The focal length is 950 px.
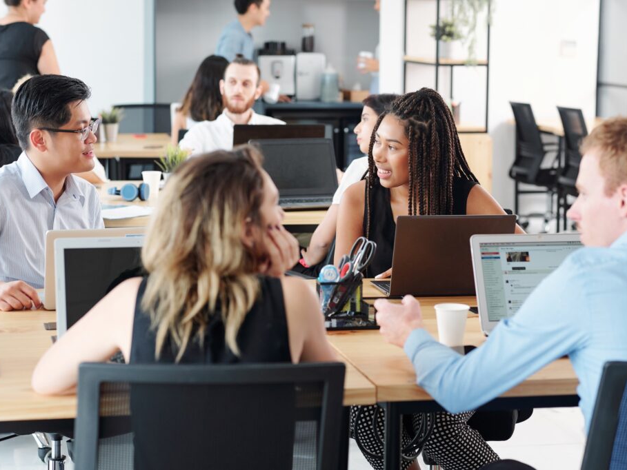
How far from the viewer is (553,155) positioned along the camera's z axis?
7.89m

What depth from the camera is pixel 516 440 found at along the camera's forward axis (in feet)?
10.8

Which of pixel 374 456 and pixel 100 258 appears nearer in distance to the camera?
pixel 100 258

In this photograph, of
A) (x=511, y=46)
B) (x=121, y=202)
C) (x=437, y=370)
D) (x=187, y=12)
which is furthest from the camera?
(x=187, y=12)

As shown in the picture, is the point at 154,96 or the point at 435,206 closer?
the point at 435,206

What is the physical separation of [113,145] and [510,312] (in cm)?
403

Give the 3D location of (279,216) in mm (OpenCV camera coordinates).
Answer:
(-54, -30, 1517)

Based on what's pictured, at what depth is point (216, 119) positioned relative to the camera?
16.4 feet

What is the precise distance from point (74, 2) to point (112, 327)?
22.5 feet

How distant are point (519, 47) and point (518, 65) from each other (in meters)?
0.14

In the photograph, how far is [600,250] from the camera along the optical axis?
1.49m

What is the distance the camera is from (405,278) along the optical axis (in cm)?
236

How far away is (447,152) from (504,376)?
134cm

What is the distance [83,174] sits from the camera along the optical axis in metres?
4.19

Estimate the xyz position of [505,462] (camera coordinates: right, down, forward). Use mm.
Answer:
(367, 434, 1818)

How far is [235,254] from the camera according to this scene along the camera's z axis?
139 cm

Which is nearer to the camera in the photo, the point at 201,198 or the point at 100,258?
the point at 201,198

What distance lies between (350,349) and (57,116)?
1229 millimetres

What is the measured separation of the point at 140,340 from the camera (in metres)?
1.43

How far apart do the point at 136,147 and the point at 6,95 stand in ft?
7.25

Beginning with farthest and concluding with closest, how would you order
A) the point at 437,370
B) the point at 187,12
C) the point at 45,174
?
the point at 187,12 → the point at 45,174 → the point at 437,370

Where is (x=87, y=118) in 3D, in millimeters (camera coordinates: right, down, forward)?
(-644, -331, 2722)

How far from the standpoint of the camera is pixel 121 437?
1.35m
